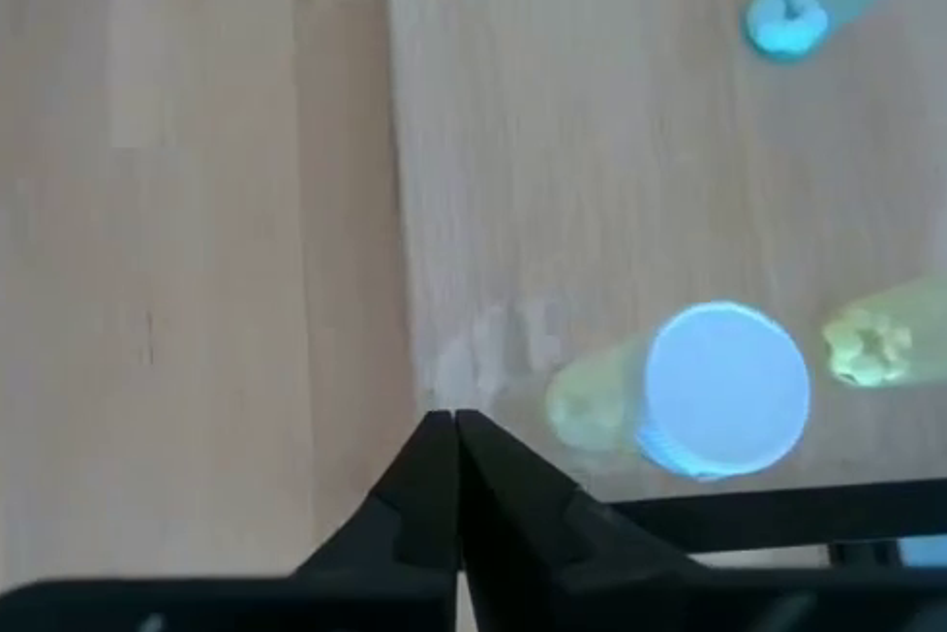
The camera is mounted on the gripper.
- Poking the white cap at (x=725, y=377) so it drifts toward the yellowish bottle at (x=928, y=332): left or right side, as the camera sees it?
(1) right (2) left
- 2
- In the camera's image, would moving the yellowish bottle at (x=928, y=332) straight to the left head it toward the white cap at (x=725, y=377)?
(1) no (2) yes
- 2
